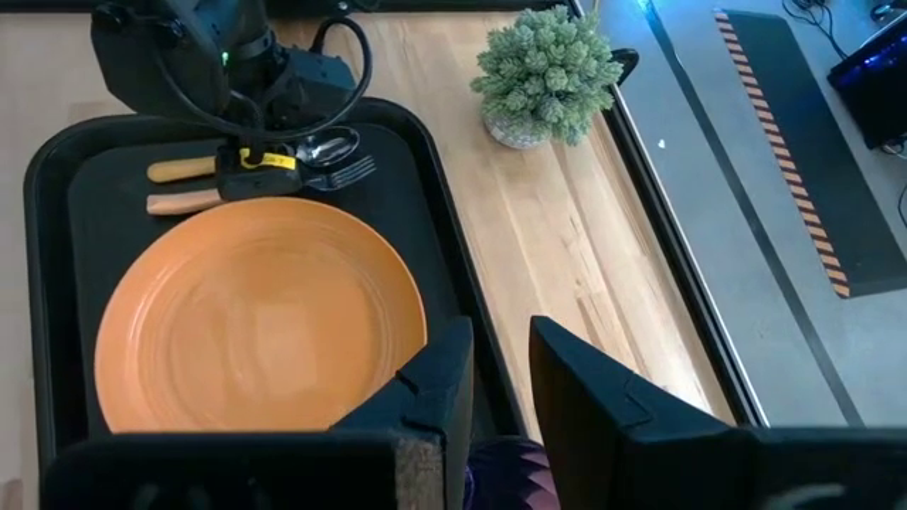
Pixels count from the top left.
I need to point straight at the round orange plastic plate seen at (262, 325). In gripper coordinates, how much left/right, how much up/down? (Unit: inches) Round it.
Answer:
7 inches left / 6 inches down.
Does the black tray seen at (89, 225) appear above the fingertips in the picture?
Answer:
Yes.
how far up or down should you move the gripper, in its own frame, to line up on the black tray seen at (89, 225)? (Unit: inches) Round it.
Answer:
2 inches down.
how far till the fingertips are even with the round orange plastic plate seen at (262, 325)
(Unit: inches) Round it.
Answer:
10 inches.
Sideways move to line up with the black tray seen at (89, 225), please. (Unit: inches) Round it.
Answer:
13 inches left.
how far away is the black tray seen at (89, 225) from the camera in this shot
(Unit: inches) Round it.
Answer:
15 inches.
